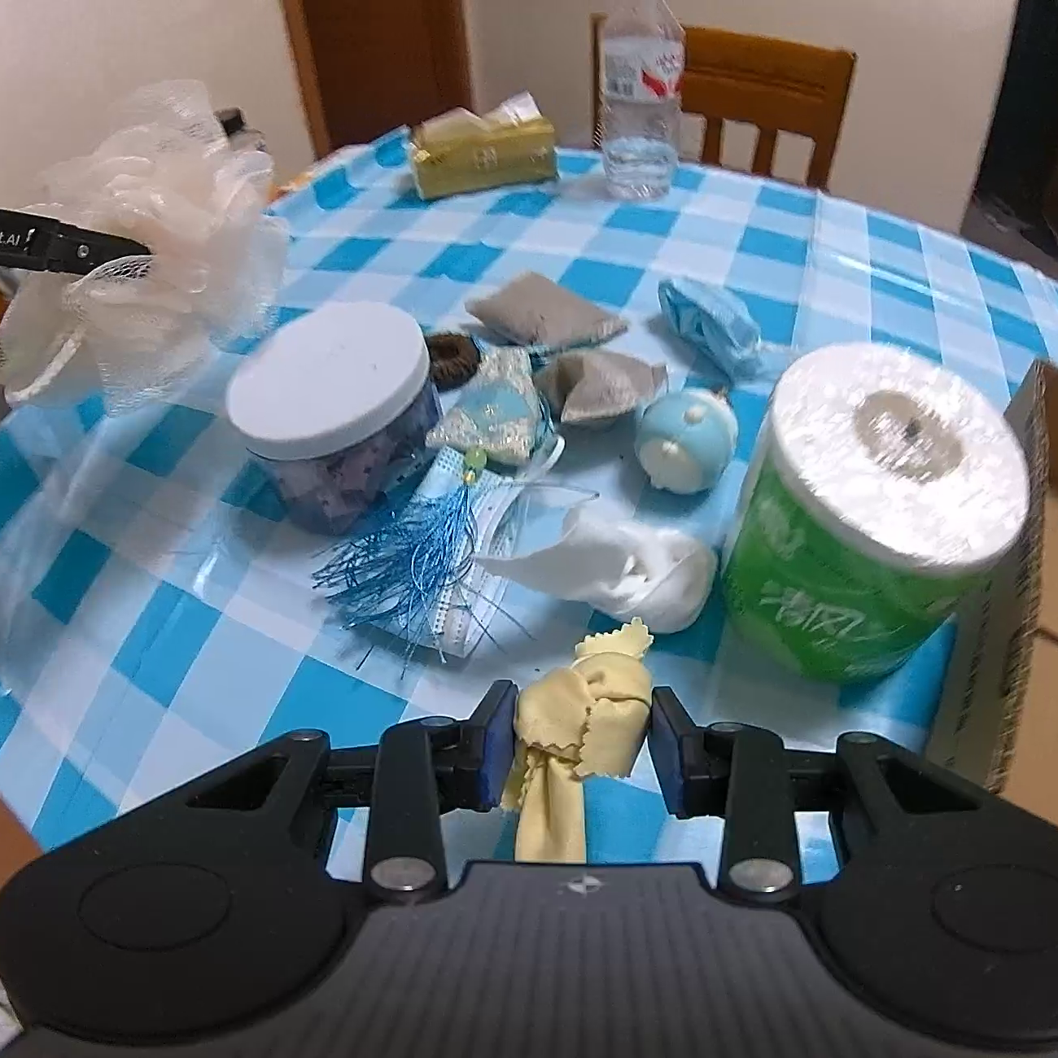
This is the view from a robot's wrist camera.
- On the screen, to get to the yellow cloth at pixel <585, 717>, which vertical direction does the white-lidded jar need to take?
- down
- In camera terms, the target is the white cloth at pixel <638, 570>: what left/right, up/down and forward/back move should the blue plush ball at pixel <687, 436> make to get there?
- left 1 in / down 2 in / back 1 in
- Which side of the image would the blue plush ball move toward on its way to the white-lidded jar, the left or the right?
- left
